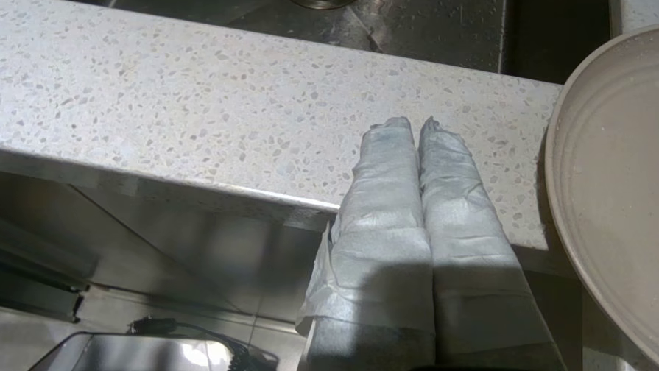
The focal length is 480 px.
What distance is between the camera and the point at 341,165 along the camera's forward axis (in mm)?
250

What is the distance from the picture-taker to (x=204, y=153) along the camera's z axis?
0.26 m

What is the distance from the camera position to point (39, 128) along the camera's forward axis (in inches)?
10.66

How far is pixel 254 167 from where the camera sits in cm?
25.2
